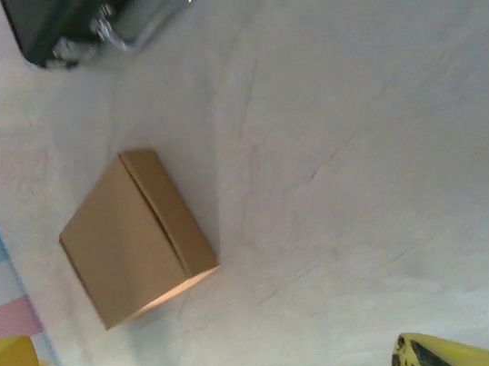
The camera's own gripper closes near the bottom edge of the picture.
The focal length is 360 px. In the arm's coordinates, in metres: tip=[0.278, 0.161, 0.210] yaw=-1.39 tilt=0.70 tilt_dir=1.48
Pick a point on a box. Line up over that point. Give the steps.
Box: pixel (134, 241)
Going straight down, the gripper lands at: (397, 205)
Gap right in the image ≈ -0.227 m
Gap up in the image ≈ -0.062 m
Image right, in the arm's axes = (cos(yaw), sin(yaw)) = (cos(-1.39), sin(-1.39)) = (0.180, -0.984)
Image up, in the arm's axes = (-sin(yaw), cos(yaw)) = (0.984, 0.180)
Move = gap right * image right + gap up * image up = -0.227 * (0.180, -0.984) + (-0.062) * (0.984, 0.180) = (-0.102, 0.212) m
Target = tip + move = (0.278, 0.161) + (-0.102, 0.212) = (0.176, 0.373) m
Length of the move = sqrt((-0.102)^2 + 0.212^2) = 0.235 m
Lined up before the move (within 0.02 m)? 0.235 >= 0.02, so no
